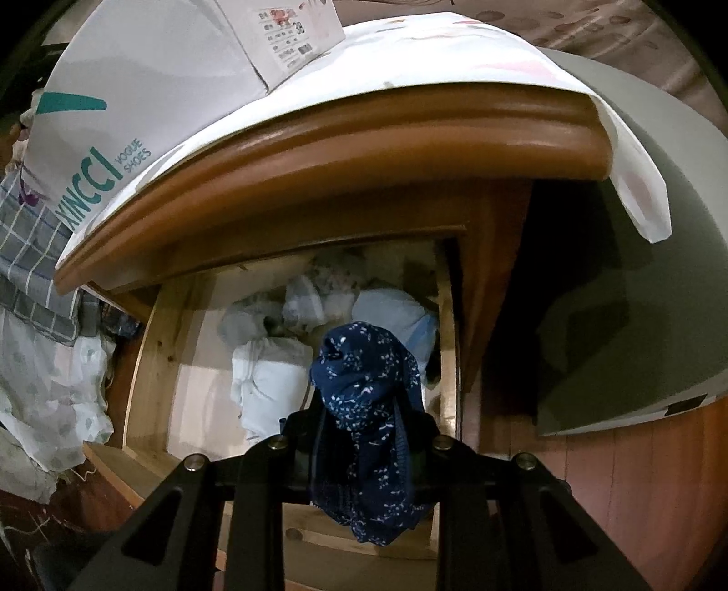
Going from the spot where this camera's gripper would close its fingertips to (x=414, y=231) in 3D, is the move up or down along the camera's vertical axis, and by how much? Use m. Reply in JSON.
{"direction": "up", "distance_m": 0.079}

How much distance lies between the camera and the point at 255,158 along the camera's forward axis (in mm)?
73

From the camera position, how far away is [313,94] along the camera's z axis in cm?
6.3

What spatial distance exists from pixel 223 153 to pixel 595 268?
26.7 centimetres

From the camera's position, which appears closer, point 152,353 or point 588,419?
point 588,419

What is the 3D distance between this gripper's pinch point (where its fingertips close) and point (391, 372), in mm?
36

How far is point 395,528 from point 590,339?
228mm

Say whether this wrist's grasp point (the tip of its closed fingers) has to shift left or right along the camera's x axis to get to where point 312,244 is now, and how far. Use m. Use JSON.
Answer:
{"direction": "left", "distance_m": 0.028}

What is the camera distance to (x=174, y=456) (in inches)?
10.77

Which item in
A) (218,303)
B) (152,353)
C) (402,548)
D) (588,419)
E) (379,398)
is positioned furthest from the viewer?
(218,303)

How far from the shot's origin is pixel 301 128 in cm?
6.5

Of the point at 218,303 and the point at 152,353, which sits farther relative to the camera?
the point at 218,303

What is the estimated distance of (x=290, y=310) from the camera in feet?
0.90

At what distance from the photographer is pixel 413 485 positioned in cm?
6.1

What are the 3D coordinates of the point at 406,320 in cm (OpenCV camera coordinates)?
(3.7, 0.6, 21.4)

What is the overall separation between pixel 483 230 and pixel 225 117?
0.14m

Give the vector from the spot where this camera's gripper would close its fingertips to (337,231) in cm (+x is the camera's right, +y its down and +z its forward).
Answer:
(-1.2, -7.9, 1.2)

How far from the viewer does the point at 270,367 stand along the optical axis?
0.796ft

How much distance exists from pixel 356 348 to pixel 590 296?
0.23m

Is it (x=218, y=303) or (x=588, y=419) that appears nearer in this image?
(x=588, y=419)

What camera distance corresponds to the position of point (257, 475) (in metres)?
0.06

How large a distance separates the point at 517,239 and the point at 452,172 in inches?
3.31

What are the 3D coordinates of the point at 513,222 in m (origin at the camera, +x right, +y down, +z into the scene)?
(0.076, -0.045, 0.117)

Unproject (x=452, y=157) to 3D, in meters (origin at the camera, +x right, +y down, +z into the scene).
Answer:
(0.024, -0.041, 0.062)

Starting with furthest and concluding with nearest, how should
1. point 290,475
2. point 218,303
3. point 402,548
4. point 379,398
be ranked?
1. point 218,303
2. point 402,548
3. point 379,398
4. point 290,475

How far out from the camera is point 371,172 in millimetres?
71

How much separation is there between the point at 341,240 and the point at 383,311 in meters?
0.10
